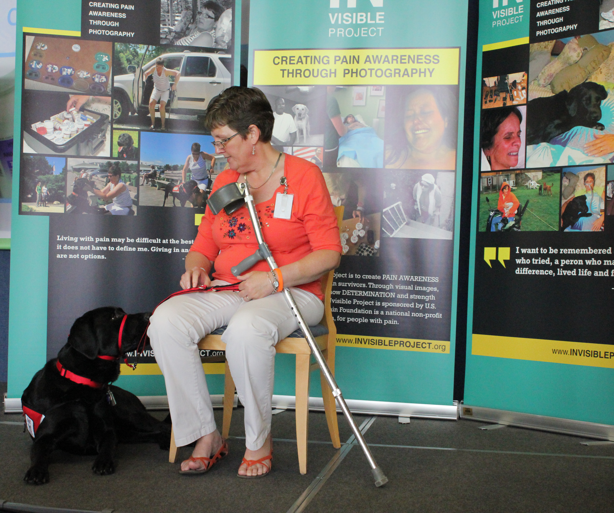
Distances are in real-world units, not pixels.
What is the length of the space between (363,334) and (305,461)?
1034 mm

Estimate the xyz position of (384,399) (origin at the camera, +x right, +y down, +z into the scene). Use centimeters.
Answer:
(40, 75, 276)

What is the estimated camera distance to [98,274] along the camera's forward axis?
2699 millimetres

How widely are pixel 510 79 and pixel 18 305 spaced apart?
8.98ft

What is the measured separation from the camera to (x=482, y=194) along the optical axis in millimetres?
2764

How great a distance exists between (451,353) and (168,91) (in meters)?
1.96

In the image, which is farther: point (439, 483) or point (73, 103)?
point (73, 103)

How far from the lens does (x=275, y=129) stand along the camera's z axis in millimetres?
2822

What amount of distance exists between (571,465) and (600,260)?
3.11 feet

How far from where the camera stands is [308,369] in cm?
185

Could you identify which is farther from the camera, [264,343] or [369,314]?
[369,314]

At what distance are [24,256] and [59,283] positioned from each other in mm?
218

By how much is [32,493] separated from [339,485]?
0.97 meters

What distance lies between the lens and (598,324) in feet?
8.04

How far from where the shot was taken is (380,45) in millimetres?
2742

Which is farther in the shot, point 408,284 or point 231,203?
point 408,284

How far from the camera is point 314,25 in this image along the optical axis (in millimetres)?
2783

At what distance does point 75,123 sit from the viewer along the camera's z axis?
8.75ft

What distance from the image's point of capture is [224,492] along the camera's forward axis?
1.67 m

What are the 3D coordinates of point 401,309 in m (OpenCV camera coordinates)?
(0.49, 0.28, 2.75)

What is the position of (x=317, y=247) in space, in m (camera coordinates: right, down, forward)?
(0.04, -0.03, 1.94)
